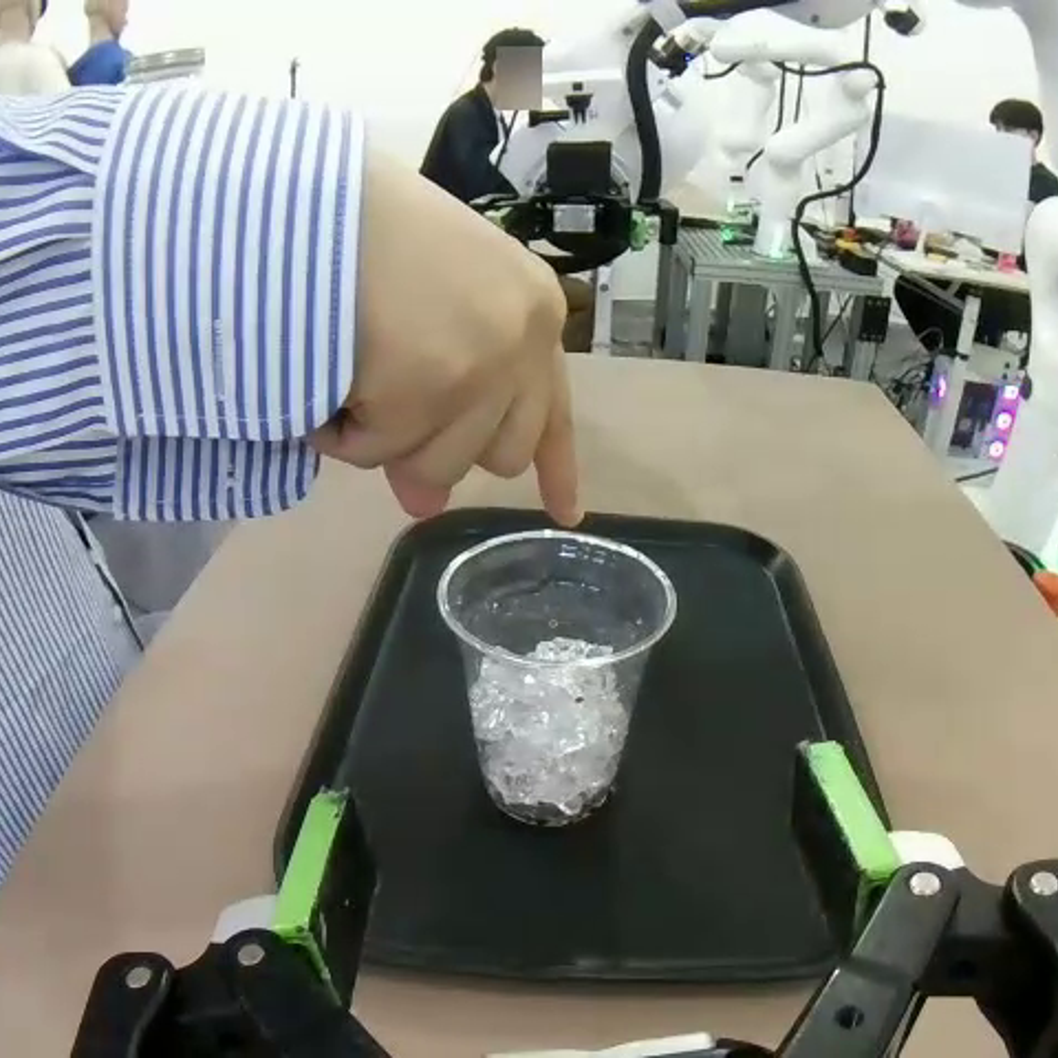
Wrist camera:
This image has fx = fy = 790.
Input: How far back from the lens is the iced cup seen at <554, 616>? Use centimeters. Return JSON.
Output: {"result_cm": 35.4}
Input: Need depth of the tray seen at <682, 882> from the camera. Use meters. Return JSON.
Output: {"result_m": 0.319}
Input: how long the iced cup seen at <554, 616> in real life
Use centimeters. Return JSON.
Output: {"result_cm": 11.8}
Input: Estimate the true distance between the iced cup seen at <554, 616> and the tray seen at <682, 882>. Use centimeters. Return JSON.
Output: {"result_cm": 13.0}
